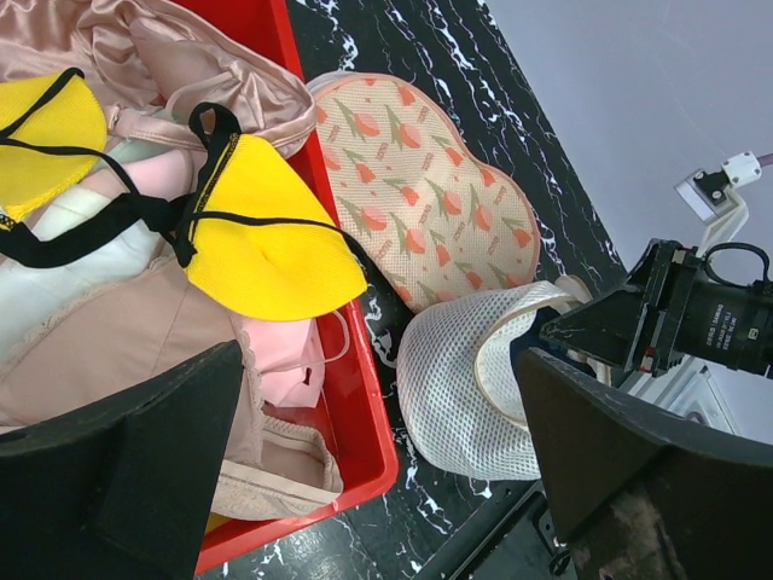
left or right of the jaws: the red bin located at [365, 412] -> left
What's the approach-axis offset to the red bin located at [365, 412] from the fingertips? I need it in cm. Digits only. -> 8.9
